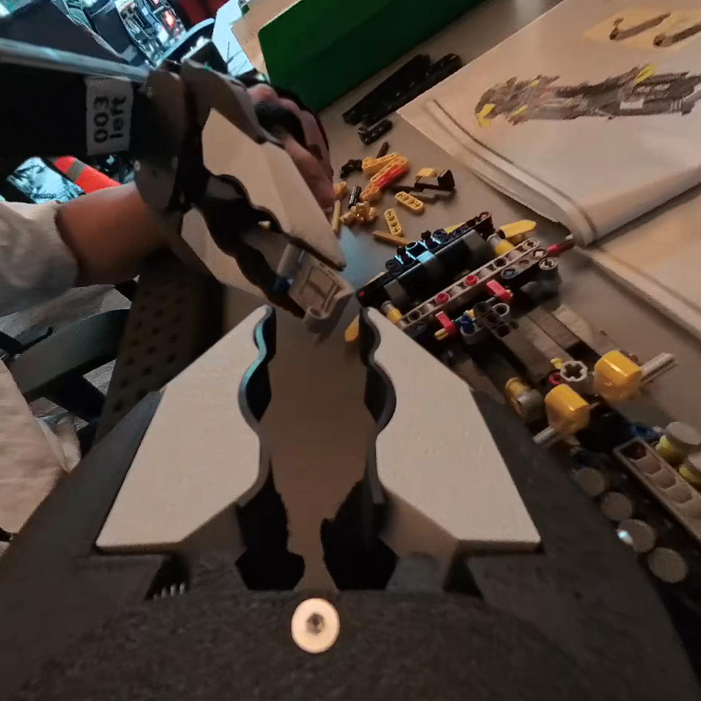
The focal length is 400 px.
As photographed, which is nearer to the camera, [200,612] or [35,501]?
[200,612]

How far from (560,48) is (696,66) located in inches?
4.89

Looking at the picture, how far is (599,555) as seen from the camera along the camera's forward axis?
6.4cm

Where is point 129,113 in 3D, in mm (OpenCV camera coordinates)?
(-125, -132, 214)

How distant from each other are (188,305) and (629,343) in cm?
28.8

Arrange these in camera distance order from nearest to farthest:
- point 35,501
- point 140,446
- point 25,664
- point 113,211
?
point 25,664 < point 140,446 < point 35,501 < point 113,211

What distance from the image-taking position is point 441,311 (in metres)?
0.20

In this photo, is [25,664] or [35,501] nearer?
[25,664]

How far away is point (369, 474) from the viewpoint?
0.08 meters

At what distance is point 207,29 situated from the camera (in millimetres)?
1295

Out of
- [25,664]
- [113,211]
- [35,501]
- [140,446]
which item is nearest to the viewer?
[25,664]

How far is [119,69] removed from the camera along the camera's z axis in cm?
20.4

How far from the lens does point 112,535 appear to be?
0.06 metres

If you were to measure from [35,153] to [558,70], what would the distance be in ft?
1.17

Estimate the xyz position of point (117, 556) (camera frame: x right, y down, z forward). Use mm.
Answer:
(-36, 32, 59)

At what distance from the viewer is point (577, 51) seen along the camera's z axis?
317 millimetres

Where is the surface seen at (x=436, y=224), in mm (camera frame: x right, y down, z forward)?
(57, -87, 279)

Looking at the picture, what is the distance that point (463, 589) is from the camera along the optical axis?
0.07m

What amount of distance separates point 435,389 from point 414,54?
49.6 centimetres

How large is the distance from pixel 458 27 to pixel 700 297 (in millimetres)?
424

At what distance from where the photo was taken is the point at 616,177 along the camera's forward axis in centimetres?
21.5

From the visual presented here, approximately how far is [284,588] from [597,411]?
0.486 feet
